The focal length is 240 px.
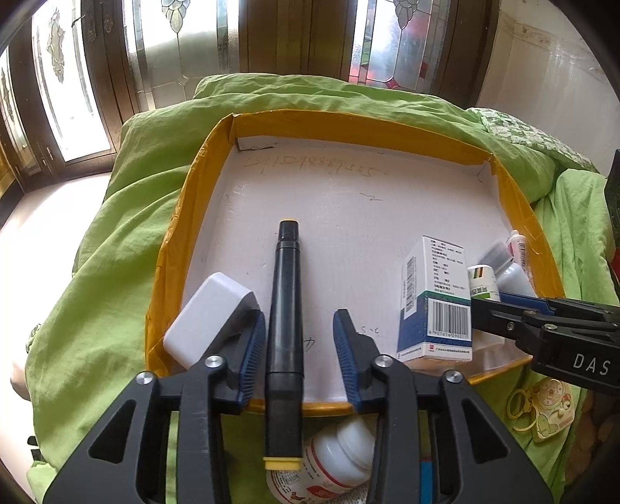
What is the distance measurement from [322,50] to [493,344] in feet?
3.062

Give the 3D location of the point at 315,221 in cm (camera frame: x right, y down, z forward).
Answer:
(1.2, -2.5, 17.6)

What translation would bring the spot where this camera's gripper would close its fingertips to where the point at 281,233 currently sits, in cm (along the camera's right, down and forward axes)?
(-1.1, -4.8, 1.8)

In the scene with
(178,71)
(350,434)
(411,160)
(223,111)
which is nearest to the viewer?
(350,434)

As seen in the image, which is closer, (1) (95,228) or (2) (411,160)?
(1) (95,228)

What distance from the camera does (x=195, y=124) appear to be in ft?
0.624

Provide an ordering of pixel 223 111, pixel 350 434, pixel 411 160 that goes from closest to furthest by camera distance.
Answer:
1. pixel 350 434
2. pixel 223 111
3. pixel 411 160

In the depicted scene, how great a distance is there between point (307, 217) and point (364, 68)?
867 mm

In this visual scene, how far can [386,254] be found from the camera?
0.164m

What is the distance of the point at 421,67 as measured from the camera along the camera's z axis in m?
0.618

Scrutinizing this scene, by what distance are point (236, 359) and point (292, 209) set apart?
4.93 inches

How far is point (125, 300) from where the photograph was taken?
0.123 metres

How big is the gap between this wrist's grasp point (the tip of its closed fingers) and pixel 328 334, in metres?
0.021

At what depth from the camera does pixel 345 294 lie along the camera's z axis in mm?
146

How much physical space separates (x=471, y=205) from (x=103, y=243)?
0.328 metres

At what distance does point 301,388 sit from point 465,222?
0.209 meters

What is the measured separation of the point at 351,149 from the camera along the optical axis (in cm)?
22.3

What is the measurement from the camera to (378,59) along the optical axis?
63.2cm

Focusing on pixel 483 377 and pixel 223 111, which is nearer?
pixel 483 377

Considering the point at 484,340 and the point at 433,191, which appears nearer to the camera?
the point at 484,340

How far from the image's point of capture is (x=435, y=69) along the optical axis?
608 mm

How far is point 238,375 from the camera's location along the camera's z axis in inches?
2.85

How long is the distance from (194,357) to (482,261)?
201 mm

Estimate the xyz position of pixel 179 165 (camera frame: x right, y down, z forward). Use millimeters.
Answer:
(-110, -82, 190)

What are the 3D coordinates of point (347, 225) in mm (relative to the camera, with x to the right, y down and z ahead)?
(36, -22, 176)

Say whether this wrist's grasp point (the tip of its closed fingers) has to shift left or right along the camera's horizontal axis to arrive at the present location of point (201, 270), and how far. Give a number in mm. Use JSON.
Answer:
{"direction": "left", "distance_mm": 62}

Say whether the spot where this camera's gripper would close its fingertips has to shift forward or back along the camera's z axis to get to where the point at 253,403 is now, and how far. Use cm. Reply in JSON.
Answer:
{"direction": "back", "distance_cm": 5.1}
